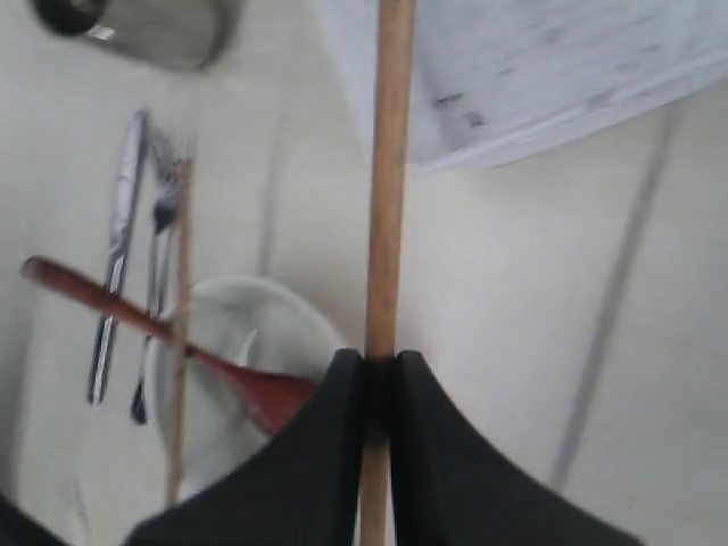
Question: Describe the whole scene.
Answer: A dark two-fingered gripper holds a thin wooden stick upright in the view, over a light-coloured table. To the left, a red spoon and another thin wooden stick lie across a white bowl, next to a metal fork and knife. A metallic container is at the top left, and a white object with grey markings is at the top right.

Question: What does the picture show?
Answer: A dark gripper holds a thin wooden stick above a pale table with a white bowl, a red spoon and some cutlery.

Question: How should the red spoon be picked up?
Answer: Grip it gently by its handle and lift it straight up, so the bowl beneath isn't tipped and the stick lying across it isn't knocked.

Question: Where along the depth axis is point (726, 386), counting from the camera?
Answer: 23.5 centimeters

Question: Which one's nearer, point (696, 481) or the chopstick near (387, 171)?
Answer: the chopstick near (387, 171)

